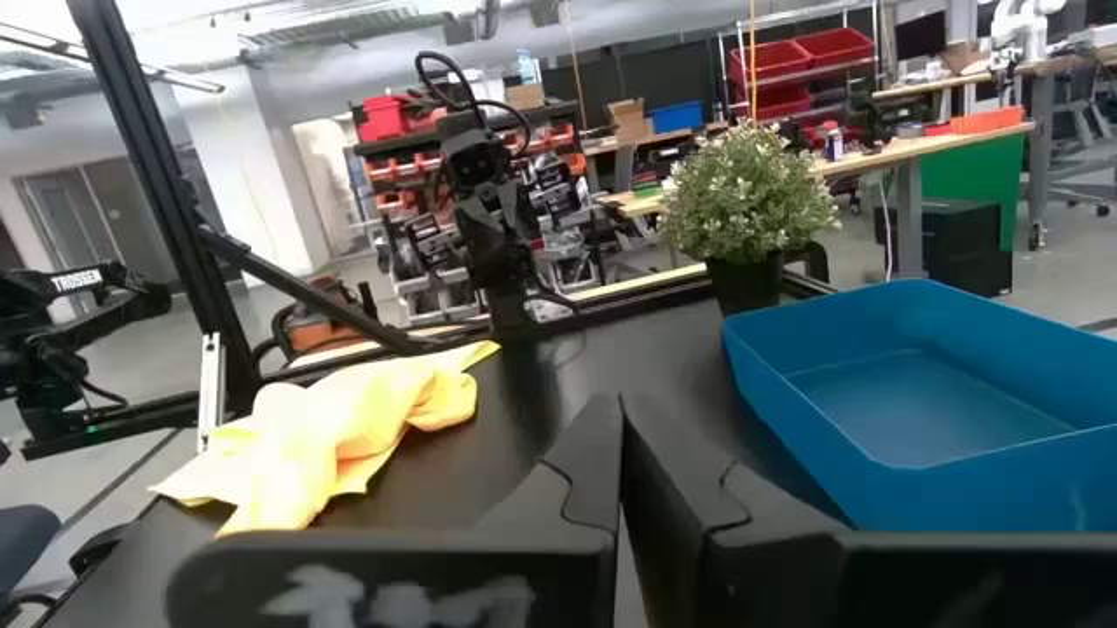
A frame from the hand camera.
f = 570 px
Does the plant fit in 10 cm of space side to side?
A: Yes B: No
B
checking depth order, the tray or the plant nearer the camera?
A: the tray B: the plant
A
